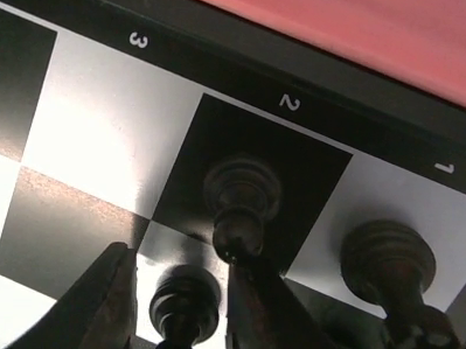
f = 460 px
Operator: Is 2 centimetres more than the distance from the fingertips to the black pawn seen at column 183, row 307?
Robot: yes
